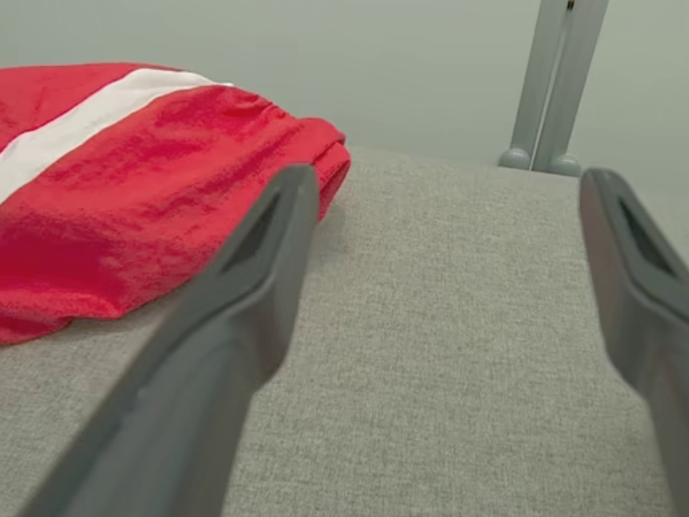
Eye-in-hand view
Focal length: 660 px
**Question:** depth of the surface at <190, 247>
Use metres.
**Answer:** 0.307 m from the camera.

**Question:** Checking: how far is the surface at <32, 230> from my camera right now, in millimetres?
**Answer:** It's about 298 mm away.

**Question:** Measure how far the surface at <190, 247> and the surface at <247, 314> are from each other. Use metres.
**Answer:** It's about 0.236 m.

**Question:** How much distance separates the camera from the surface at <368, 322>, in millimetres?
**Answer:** Estimated at 325 mm.

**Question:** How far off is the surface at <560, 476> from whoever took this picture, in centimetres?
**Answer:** The camera is 26.4 cm from the surface at <560, 476>.

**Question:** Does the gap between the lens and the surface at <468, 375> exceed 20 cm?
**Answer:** Yep.

